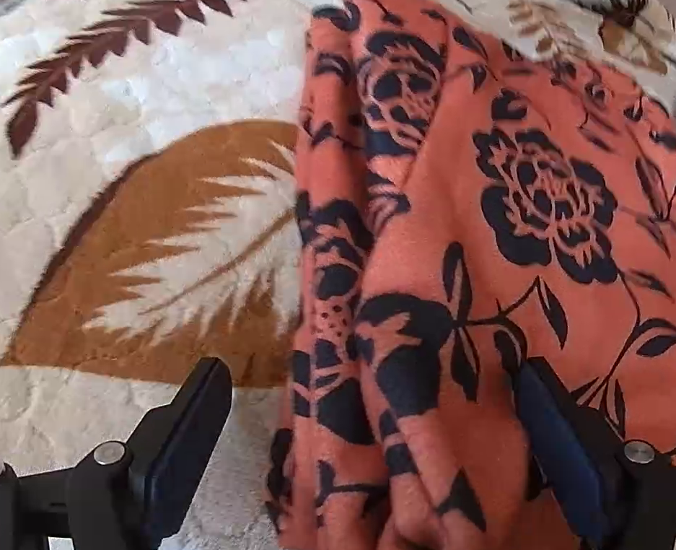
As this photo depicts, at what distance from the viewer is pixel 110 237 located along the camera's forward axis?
14.3 cm

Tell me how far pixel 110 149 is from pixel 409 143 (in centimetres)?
11.9

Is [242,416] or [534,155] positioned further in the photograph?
[534,155]

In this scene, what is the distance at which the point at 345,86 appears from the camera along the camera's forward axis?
0.499 feet

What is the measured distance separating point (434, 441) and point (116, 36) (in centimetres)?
23.1

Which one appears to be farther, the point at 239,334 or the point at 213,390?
the point at 239,334

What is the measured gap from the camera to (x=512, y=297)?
0.396 ft

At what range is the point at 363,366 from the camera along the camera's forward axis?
0.095 metres

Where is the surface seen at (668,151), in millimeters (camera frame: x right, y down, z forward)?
(186, -67, 192)

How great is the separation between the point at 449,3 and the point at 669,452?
330 millimetres

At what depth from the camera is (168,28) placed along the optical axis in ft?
0.649

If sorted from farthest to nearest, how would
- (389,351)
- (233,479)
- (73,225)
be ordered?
(73,225)
(233,479)
(389,351)

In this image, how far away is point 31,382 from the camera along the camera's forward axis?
4.37 inches

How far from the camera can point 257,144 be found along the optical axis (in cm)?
17.9

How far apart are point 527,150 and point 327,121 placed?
0.076 metres

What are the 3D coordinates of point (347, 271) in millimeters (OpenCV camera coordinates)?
(2, -1, 115)

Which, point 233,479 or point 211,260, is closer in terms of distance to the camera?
point 233,479

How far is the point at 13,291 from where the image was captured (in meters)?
0.121

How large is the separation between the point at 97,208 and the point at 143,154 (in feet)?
0.100

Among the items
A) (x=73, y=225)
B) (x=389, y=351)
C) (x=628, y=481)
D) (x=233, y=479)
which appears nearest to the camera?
(x=628, y=481)

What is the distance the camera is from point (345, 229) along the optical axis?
0.398 feet

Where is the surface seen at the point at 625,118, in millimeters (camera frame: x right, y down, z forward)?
(164, -88, 203)

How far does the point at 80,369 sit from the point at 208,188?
0.271 ft
